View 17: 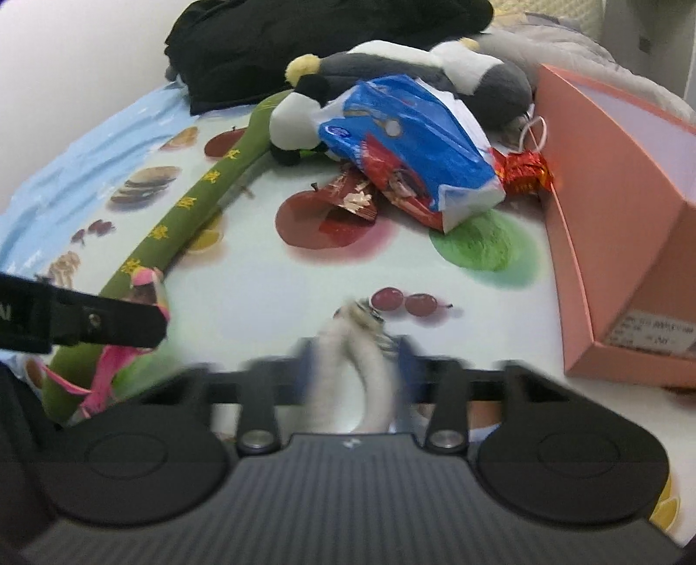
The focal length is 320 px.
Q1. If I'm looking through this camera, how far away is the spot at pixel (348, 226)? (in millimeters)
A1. 252

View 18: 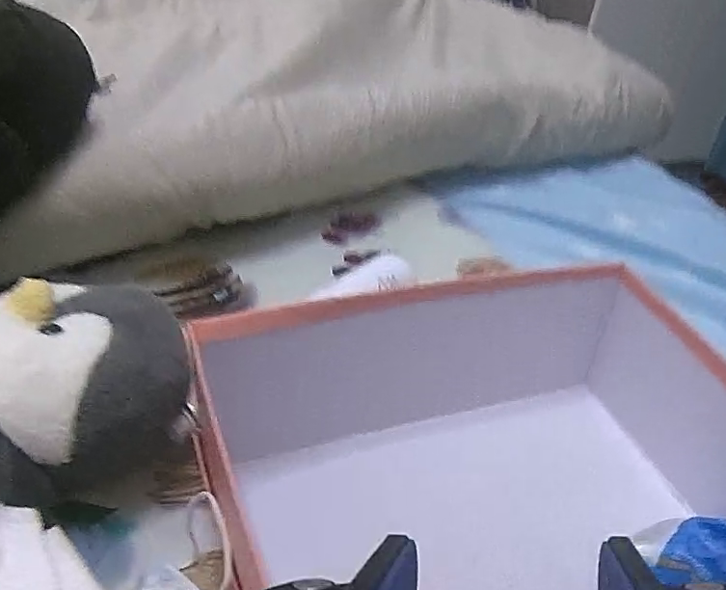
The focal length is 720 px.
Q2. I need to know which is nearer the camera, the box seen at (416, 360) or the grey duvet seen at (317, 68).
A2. box

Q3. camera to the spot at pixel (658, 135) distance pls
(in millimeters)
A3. 1016

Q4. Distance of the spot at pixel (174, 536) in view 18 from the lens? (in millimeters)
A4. 419

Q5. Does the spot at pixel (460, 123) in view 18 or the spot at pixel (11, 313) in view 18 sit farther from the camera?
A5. spot at pixel (460, 123) in view 18

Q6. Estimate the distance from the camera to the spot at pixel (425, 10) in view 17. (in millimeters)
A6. 399

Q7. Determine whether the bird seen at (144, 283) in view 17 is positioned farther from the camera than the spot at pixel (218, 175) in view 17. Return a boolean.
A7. false

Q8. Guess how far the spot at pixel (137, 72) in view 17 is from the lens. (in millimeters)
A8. 1056

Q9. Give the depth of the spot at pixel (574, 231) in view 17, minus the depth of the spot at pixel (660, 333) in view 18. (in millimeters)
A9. -277

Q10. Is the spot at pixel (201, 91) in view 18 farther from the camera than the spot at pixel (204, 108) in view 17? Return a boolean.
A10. true

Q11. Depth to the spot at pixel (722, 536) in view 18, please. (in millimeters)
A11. 350

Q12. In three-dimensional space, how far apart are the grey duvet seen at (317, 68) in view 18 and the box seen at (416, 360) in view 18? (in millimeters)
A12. 448

